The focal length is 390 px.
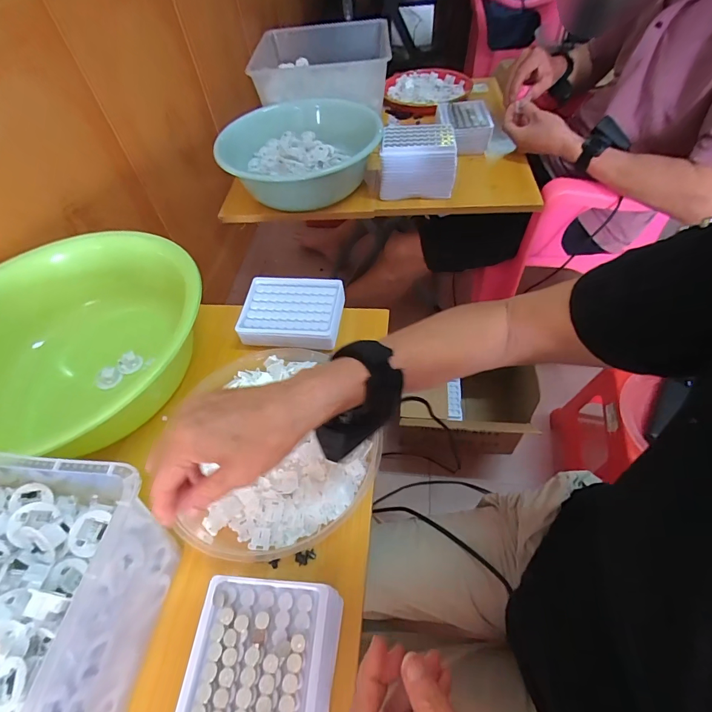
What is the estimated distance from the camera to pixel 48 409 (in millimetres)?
523

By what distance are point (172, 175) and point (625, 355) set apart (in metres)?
1.324

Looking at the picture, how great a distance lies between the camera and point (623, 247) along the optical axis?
0.832 m

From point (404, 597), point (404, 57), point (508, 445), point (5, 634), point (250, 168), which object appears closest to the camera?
point (5, 634)

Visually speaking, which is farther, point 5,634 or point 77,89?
point 77,89

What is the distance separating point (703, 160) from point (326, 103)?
0.642 m

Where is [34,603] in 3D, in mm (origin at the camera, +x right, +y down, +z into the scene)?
(-211, 162, 258)

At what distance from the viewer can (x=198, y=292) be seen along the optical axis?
50.2 cm

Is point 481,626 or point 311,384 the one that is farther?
point 481,626

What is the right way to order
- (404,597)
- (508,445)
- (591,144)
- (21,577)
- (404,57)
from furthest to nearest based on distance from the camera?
1. (404,57)
2. (508,445)
3. (591,144)
4. (404,597)
5. (21,577)

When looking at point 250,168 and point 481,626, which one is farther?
point 250,168

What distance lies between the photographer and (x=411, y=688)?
0.230 m

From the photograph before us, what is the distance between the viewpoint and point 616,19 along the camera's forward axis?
0.792 meters

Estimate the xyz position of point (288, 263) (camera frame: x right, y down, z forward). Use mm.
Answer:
(-249, -341, 1452)

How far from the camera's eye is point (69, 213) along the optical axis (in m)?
0.727

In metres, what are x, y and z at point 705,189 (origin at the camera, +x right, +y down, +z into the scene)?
(0.544, -0.259, 0.612)

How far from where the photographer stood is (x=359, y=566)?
430mm

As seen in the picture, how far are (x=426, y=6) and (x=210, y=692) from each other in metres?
2.490

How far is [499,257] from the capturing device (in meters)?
0.872

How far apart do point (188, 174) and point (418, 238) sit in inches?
33.76

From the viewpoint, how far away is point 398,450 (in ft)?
3.007

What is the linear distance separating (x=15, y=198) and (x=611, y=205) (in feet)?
3.290

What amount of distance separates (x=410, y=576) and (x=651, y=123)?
34.40 inches
